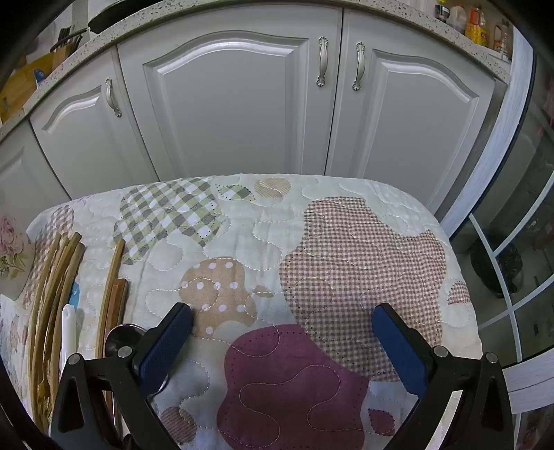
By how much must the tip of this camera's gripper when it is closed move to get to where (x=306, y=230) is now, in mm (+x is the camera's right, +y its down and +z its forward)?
(17, -46, 10)

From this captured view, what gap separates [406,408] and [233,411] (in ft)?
0.295

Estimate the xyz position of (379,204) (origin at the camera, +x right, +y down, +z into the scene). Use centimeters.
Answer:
(8.0, -3.4, 15.5)

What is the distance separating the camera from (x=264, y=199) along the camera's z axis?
155 mm

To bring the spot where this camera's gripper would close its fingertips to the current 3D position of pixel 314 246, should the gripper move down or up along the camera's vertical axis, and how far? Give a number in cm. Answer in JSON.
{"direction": "up", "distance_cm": 3.6}

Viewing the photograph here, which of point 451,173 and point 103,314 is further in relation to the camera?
point 451,173

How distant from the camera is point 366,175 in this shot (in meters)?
0.509

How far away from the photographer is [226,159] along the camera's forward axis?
1.538 ft

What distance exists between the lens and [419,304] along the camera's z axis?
10.7 centimetres

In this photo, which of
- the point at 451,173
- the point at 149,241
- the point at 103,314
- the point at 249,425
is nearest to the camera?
the point at 249,425

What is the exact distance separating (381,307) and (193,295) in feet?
0.340

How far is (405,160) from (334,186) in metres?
0.441

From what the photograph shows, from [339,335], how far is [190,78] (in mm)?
468

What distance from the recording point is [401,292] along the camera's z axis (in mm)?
113

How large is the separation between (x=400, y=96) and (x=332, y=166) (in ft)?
0.815

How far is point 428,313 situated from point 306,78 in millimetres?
418

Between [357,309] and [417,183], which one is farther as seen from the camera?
[417,183]

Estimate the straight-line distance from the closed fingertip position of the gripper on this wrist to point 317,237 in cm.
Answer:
4.9

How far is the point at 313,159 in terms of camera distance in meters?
0.476

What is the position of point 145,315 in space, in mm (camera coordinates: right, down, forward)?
(-81, 42, 106)

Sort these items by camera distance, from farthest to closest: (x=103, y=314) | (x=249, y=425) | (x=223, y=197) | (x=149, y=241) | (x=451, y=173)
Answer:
(x=451, y=173) > (x=223, y=197) > (x=149, y=241) > (x=103, y=314) > (x=249, y=425)

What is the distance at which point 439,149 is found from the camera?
40.8cm

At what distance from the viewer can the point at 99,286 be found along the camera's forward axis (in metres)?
0.115

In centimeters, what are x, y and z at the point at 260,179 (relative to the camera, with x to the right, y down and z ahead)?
(-1.6, -5.5, 17.0)

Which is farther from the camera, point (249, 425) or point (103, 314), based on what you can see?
point (103, 314)

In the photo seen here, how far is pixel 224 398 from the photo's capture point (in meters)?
0.083

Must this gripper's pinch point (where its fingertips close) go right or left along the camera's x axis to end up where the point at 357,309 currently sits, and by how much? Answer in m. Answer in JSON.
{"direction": "right", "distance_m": 0.042}
